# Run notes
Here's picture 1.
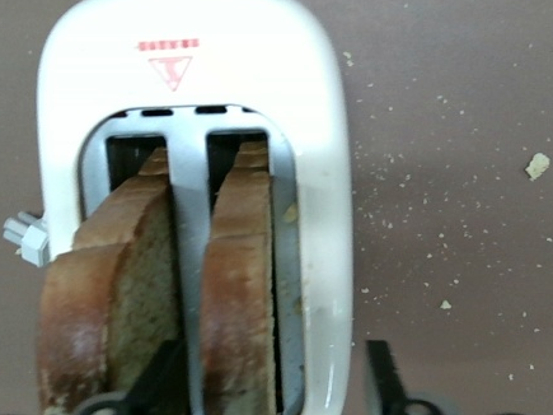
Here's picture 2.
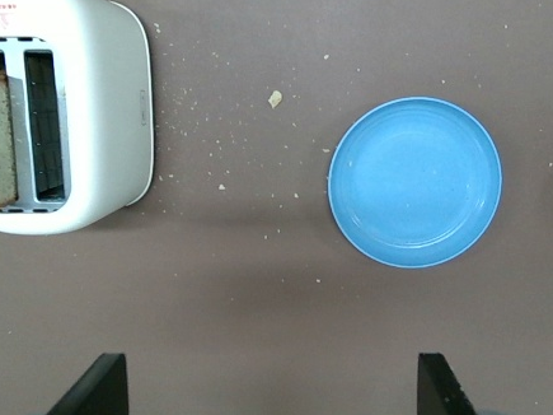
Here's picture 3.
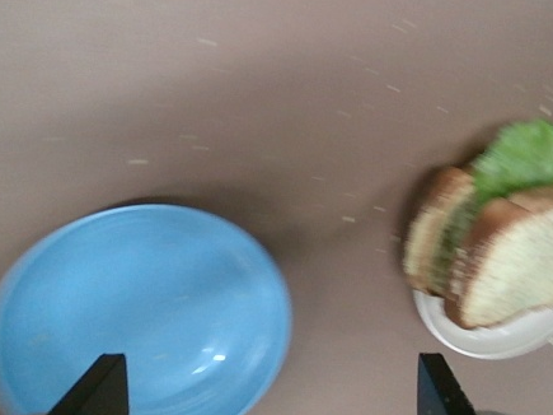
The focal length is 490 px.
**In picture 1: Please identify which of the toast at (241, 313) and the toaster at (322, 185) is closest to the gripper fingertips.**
The toast.

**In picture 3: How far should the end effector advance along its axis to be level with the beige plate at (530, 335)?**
28.9 cm.

